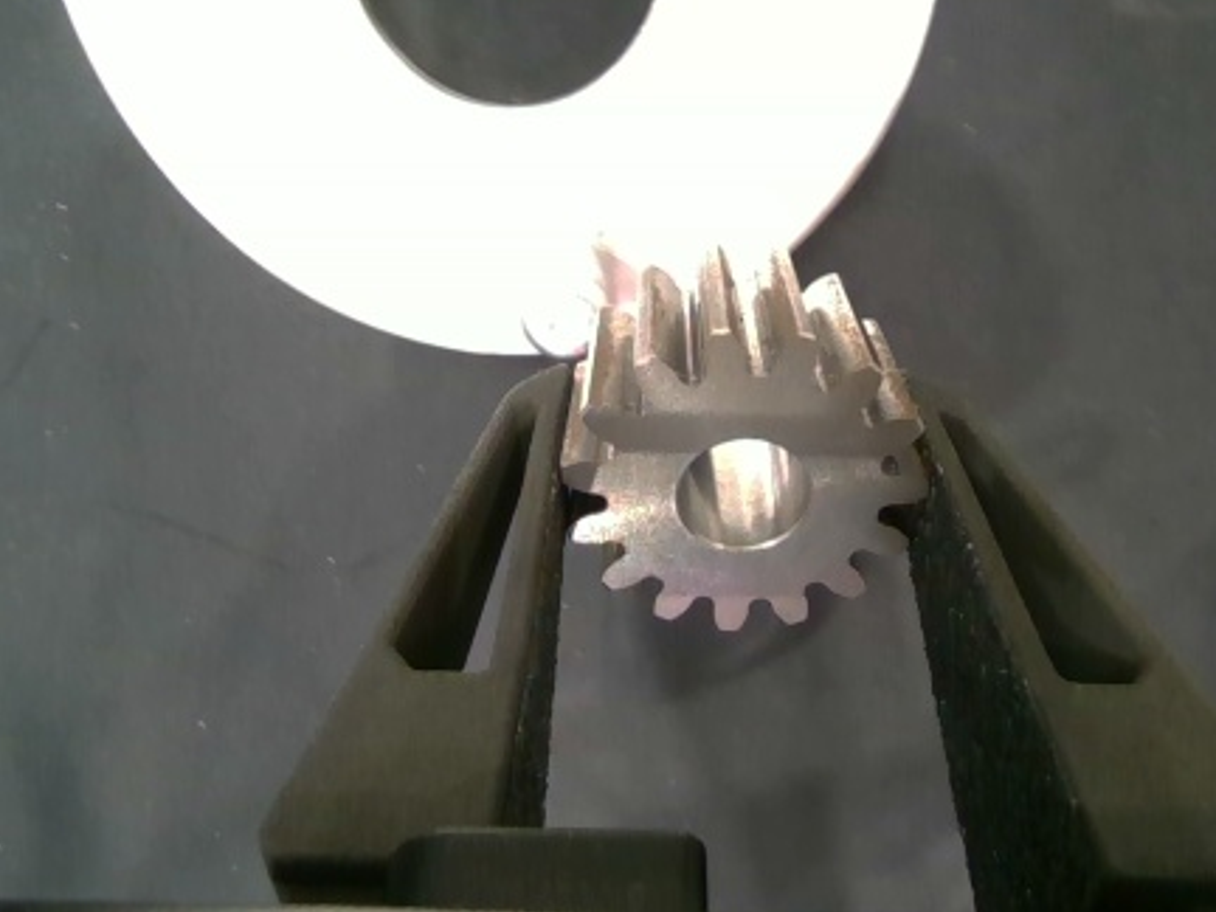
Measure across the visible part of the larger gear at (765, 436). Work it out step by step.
Physical span ~ 3.9 cm
Edge pixels: (565, 461), (920, 417)
Apparent span = sqrt((920 - 565)**2 + (461 - 417)**2) = 358 px
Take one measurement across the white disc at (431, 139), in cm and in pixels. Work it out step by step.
Physical span ~ 12.9 cm
Edge pixels: (139, 139), (876, 139)
Apparent span = 876 - 139 = 737 px
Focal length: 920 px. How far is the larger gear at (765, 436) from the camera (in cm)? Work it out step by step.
Distance from the camera = focal length * physical span / apparent span = 920 * 3.9 / 358 = 10.0 cm
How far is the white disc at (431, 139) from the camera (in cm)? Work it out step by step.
Distance from the camera = focal length * physical span / apparent span = 920 * 12.9 / 737 = 16.1 cm
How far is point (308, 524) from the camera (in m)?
0.196
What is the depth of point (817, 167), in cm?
16.6
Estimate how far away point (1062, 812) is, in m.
0.070
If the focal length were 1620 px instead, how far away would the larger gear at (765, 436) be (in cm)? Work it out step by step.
Distance from the camera = focal length * physical span / apparent span = 1620 * 3.9 / 358 = 17.6 cm
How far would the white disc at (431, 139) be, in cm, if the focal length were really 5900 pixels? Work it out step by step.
Distance from the camera = focal length * physical span / apparent span = 5900 * 12.9 / 737 = 103.3 cm
